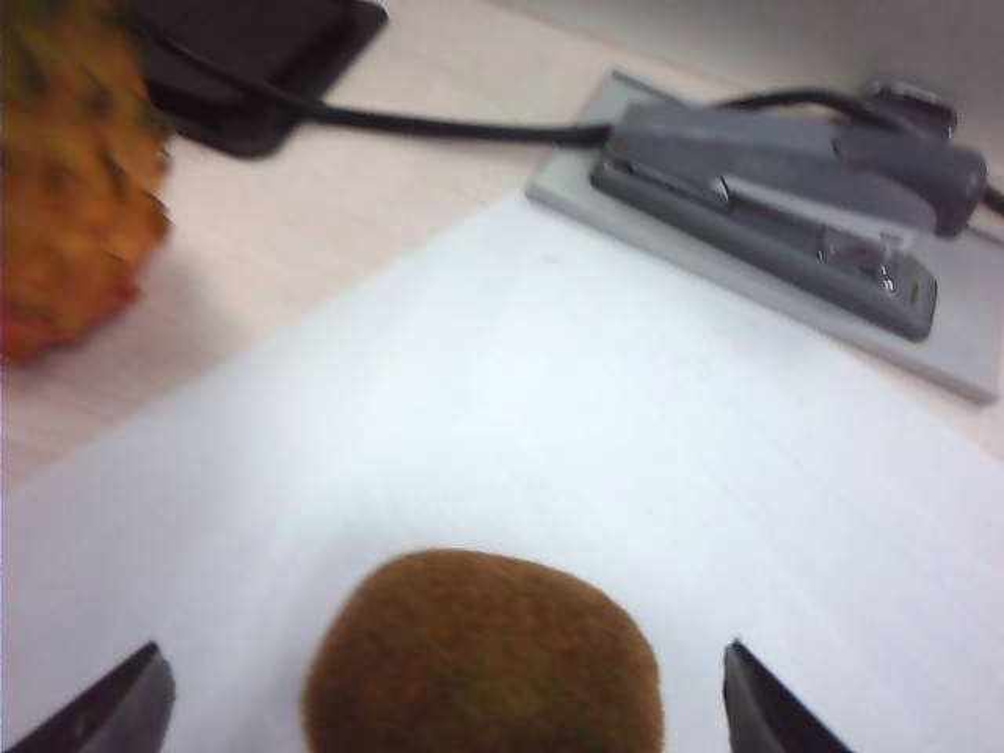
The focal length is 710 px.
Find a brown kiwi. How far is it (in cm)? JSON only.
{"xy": [483, 661], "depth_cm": 12.4}
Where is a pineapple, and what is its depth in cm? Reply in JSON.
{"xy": [63, 206], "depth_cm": 15.9}
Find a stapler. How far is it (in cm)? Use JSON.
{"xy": [785, 206], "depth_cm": 25.3}
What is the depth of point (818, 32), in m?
0.30
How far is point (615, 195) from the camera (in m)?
0.27
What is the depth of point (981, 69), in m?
0.29
